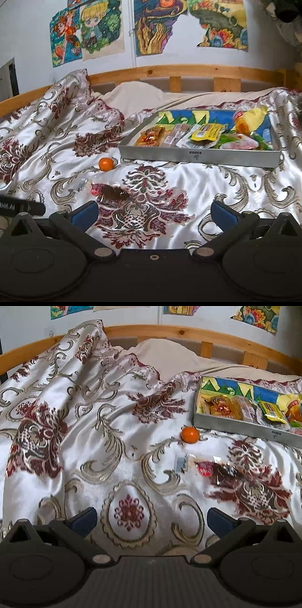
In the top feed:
Operator: Camera distance of the small orange at 106,163 (centimetres)?
Robot: About 35.9 centimeters.
Operator: Next: depth of the wooden bed rail at 176,69 minus depth of the surface at 110,170. Measure in centimetres.
Robot: 32.8 centimeters, approximately.
Operator: The surface at 223,46 or the grey tray at 199,155: which one is nearer the camera?
Robot: The grey tray at 199,155 is the nearer one.
Operator: Estimate how far from the lens the small silvery wrapper at 81,185 is. Measure in centimetres.
Robot: Roughly 31.1 centimeters from the viewpoint.
Operator: How far away does the red label at 110,194 sit from the point where this was shot (centimetres)?
Robot: Close to 28.8 centimeters.
